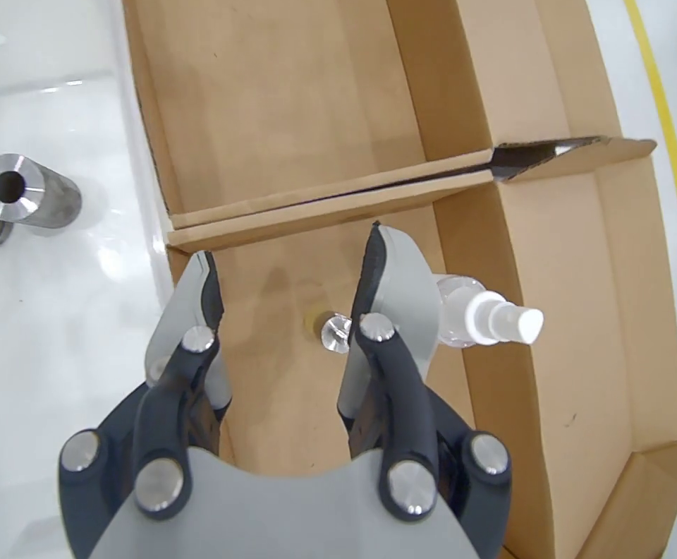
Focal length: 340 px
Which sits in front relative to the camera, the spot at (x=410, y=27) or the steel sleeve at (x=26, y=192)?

The steel sleeve at (x=26, y=192).

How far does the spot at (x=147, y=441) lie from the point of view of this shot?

6.3 centimeters.

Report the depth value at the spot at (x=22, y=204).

16.2 centimeters.

